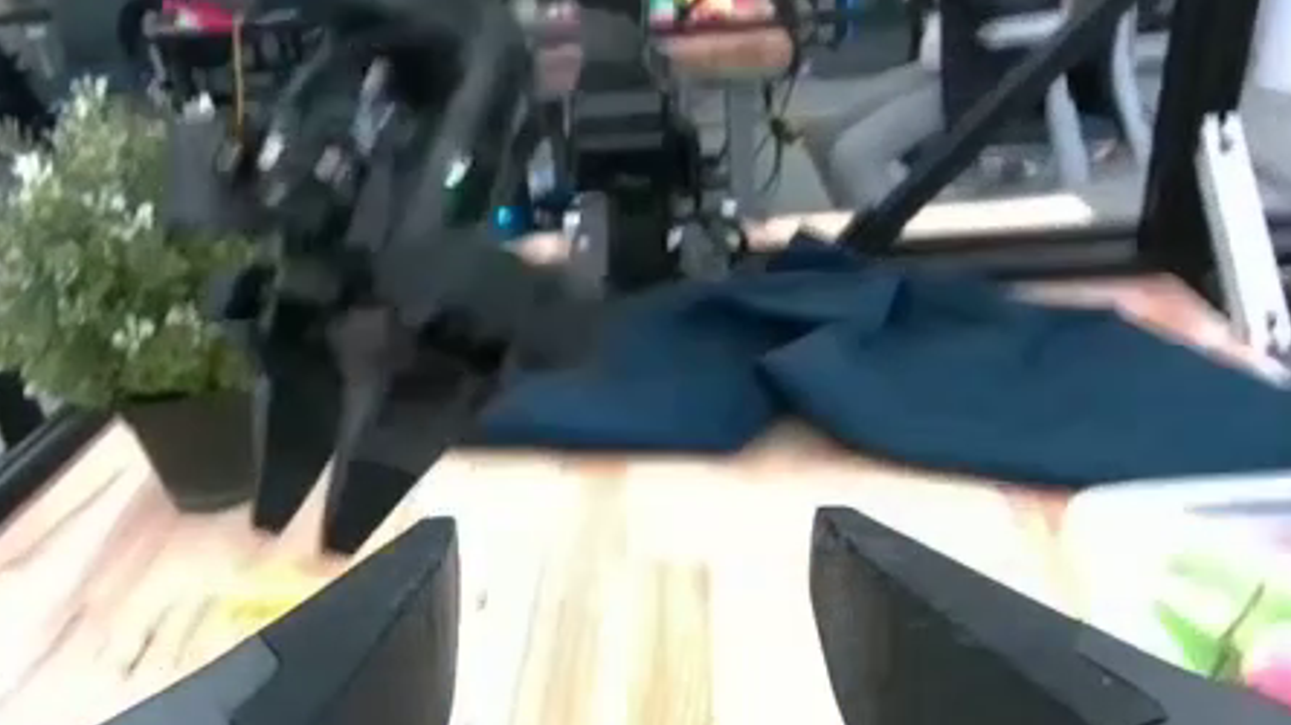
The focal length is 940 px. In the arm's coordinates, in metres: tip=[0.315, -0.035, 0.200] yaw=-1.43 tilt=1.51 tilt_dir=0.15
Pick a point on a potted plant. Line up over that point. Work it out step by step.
Potted plant: pixel (85, 320)
Going straight down, the gripper lands: below the image
Gap right in the image ≈ -0.223 m
Gap up in the image ≈ 0.303 m
Image right, in the arm's axes = (cos(yaw), sin(yaw)) = (cos(-1.43), sin(-1.43)) = (0.140, -0.990)
Image up, in the arm's axes = (-sin(yaw), cos(yaw)) = (0.990, 0.140)
Move = gap right · image right + gap up · image up = -0.223 · (0.140, -0.990) + 0.303 · (0.990, 0.140) = (0.269, 0.263) m
New position = tip + move = (0.315, -0.035) + (0.269, 0.263) = (0.584, 0.228) m
Length of the move = √(0.269² + 0.263²) = 0.376 m
Lined up already (within 0.02 m)? 0.376 ≥ 0.02, so no
